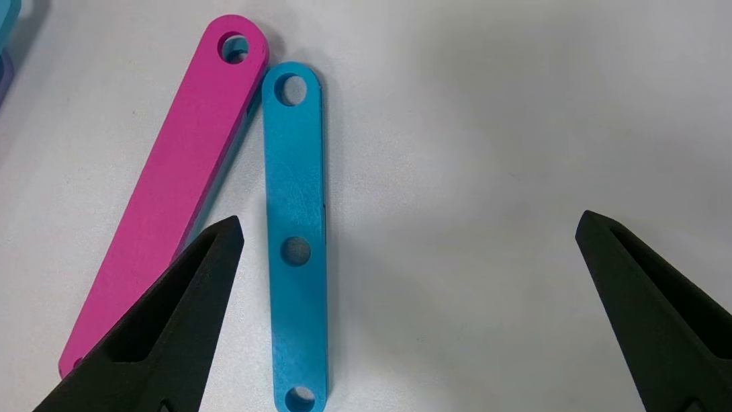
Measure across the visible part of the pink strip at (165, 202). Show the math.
Actual span ≈ 2.1 cm
Edge pixels: (134, 188), (196, 216)
Apparent span = sqrt((196 - 134)^2 + (216 - 188)^2) = 68 px
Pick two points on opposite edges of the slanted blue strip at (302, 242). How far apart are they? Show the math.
Actual span ≈ 1.8 cm
Edge pixels: (268, 244), (325, 241)
Apparent span = sqrt((325 - 268)^2 + (244 - 241)^2) = 57 px
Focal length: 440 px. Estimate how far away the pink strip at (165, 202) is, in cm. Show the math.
Distance from the camera = focal length * actual span / apparent span = 440 * 2.1 / 68 = 13.6 cm
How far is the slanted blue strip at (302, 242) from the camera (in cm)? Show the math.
Distance from the camera = focal length * actual span / apparent span = 440 * 1.8 / 57 = 13.9 cm
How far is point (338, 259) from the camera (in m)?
0.147
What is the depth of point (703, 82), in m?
0.142
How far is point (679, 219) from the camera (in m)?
0.147
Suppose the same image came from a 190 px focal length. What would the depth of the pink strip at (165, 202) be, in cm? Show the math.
Distance from the camera = focal length * actual span / apparent span = 190 * 2.1 / 68 = 5.9 cm
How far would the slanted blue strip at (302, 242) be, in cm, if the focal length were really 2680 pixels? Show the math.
Distance from the camera = focal length * actual span / apparent span = 2680 * 1.8 / 57 = 84.6 cm
